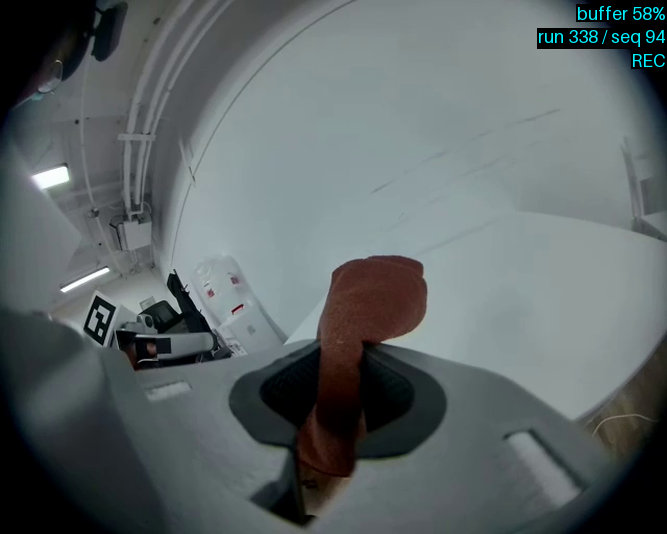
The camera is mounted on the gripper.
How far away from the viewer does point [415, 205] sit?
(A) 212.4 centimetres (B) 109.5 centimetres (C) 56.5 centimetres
C
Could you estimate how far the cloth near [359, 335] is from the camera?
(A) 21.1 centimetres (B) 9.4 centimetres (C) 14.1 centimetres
B
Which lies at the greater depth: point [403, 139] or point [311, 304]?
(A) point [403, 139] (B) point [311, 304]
B
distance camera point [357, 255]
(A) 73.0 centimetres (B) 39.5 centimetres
A
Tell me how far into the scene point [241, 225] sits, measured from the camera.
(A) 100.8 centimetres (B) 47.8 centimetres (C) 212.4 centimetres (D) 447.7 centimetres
A
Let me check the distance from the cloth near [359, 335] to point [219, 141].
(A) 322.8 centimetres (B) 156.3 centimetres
B
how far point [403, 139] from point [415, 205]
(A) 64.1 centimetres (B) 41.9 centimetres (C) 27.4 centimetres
C
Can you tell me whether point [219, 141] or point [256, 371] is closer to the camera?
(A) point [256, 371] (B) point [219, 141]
A
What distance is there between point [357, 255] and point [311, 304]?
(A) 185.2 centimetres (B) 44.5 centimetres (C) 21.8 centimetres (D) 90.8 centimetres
B
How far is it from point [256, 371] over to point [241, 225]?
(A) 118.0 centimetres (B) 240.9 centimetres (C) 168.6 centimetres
A
